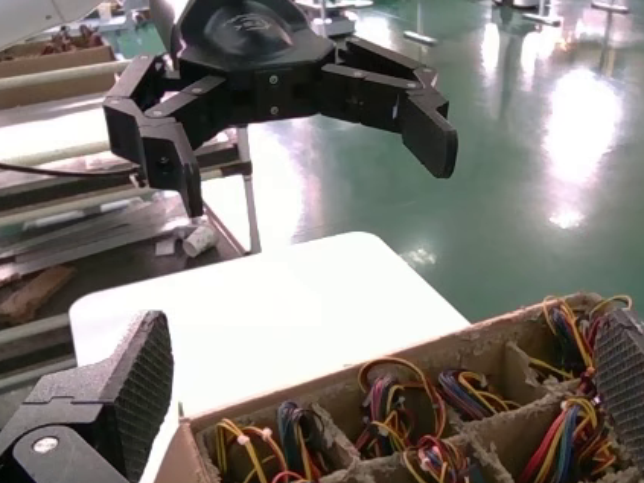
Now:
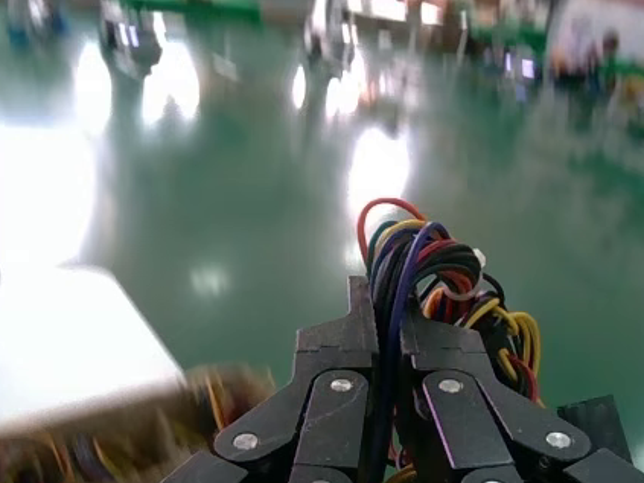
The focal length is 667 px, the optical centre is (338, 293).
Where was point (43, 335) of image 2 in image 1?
[320, 294]
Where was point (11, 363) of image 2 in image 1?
[298, 320]
